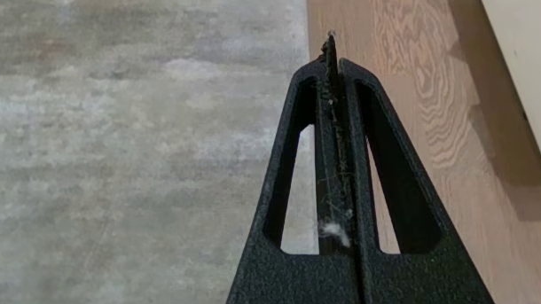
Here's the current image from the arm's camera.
(1) In this picture, how far from the camera is the spot at 215,208 (m)? Leave out the unit.
Solution: 1.2
(2) What's the distance from my viewpoint to the spot at 186,232 (m)? Leave out the unit.
Solution: 1.2
(3) Is the spot at 145,2 located more distant from the camera compared to the spot at 215,235? Reply YES or NO.
Solution: YES
(4) How far away from the viewer does the spot at 58,115 sit (m)? Leave out the unit.
Solution: 1.4
(5) Range to the spot at 245,114 (m)? Leave out the unit.
Solution: 1.4
(6) Is the spot at 140,284 in excess of 0.5 m from the lens? Reply YES or NO.
Solution: YES
(7) How far is it from the spot at 245,114 over to the spot at 215,235 (m)? Leave out the unit.
Solution: 0.3
